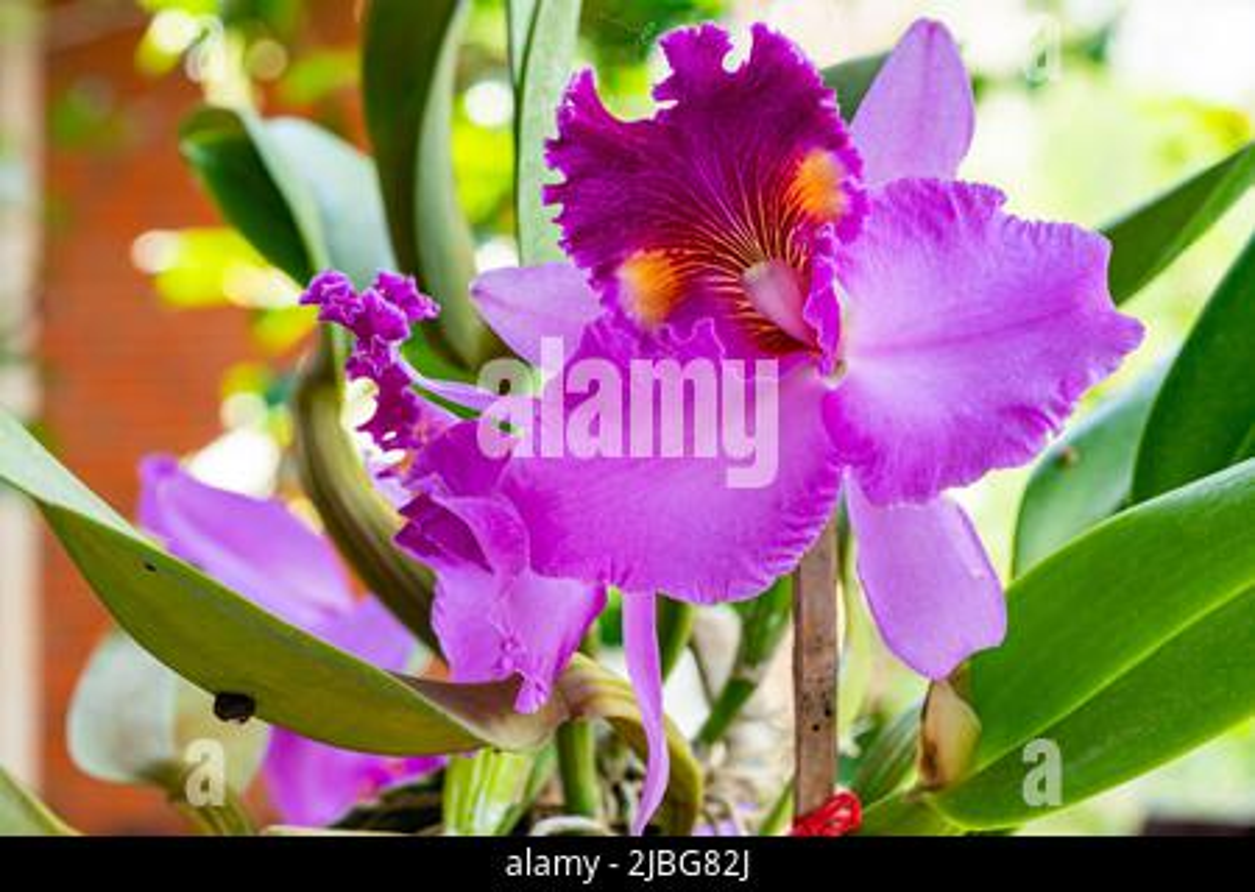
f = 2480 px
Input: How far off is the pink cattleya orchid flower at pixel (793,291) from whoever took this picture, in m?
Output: About 0.548 meters.
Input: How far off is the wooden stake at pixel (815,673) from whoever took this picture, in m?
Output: About 0.581 meters.
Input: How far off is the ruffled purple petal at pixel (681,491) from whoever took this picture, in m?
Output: About 0.516 meters.
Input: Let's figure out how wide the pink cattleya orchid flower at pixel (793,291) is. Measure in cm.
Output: About 14.8 centimeters.
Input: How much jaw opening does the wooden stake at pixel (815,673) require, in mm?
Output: About 10 millimeters.
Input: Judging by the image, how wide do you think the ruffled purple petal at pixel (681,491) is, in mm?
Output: About 53 millimeters.
